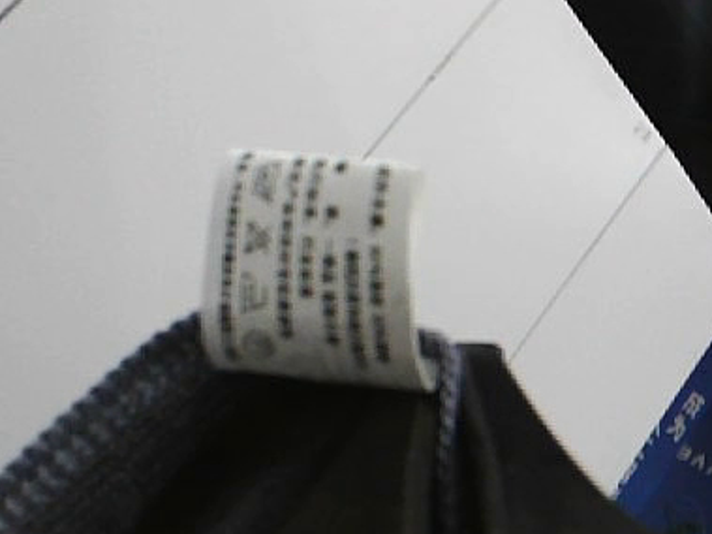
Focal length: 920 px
Input: The surface at <15, 348> and the surface at <382, 499>: which one is nearer to the camera? Answer in a sentence.
Output: Looking at the surface at <15, 348> and the surface at <382, 499>, what sits nearer the lens is the surface at <382, 499>.
Input: the depth at the surface at <316, 138>? Answer in a sentence.
Output: Seen from the camera, the surface at <316, 138> lies at a depth of 103.8 cm.
Input: How much farther into the scene does the surface at <478, 314> lie than the surface at <64, 271>? Answer in a sentence.
Output: With the surface at <64, 271> set to zero depth, the surface at <478, 314> sits at 26.9 cm.
Input: Checking: how far is the surface at <64, 141> from my camera right now? Answer in a sentence.
Output: The surface at <64, 141> lies at roughly 90.3 cm from the camera.
Input: Guess how far the surface at <100, 132> is from the lens. Answer in a sentence.
Output: The estimated depth of the surface at <100, 132> from the camera is 91.9 cm.
Input: Measure the straight-line distance from the surface at <478, 314> to the surface at <15, 348>. Answer in a sentence.
Output: A straight line from the surface at <478, 314> to the surface at <15, 348> would be 55.2 cm long.
